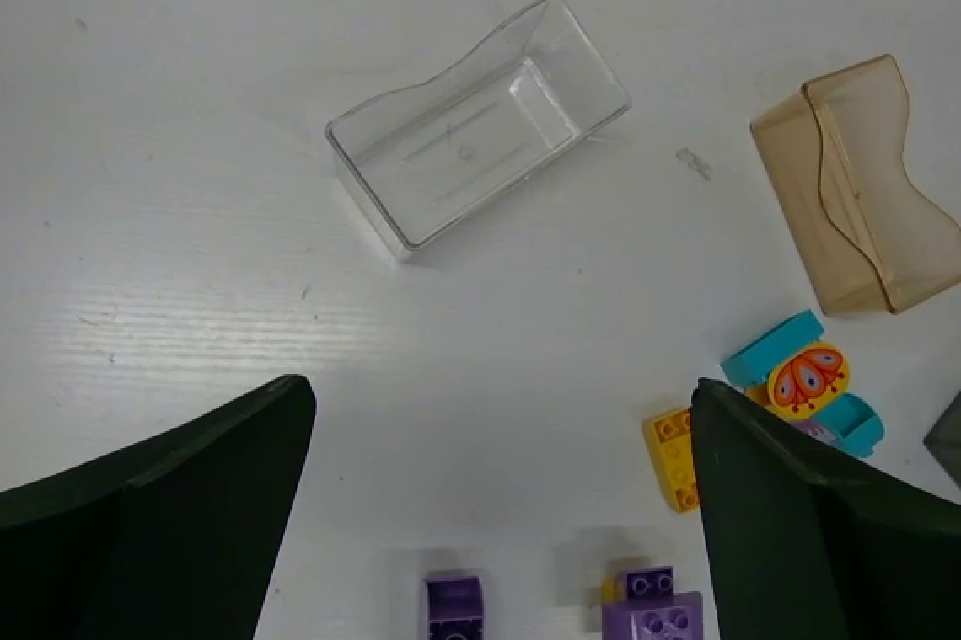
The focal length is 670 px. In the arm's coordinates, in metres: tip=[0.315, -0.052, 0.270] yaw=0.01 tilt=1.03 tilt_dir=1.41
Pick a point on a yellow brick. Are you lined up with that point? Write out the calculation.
Yellow brick: pixel (666, 432)
Where the gripper would land, going straight down: (389, 397)
Offset right in the picture ≈ 0.174 m
Offset up in the picture ≈ -0.021 m
Picture right, in the arm's axes = (cos(yaw), sin(yaw)) = (cos(0.01), sin(0.01)) = (1.000, 0.010)
Picture up, in the arm's axes = (-sin(yaw), cos(yaw)) = (-0.010, 1.000)
Move = offset right × picture right + offset up × picture up = 0.174 × (1.000, 0.010) + (-0.021) × (-0.010, 1.000) = (0.174, -0.019) m
Goal = tip + move = (0.315, -0.052) + (0.174, -0.019) = (0.489, -0.071) m
Distance to move = √(0.174² + (-0.019)²) = 0.175 m
Lined up (within 0.02 m)? 0.175 ≥ 0.02, so no
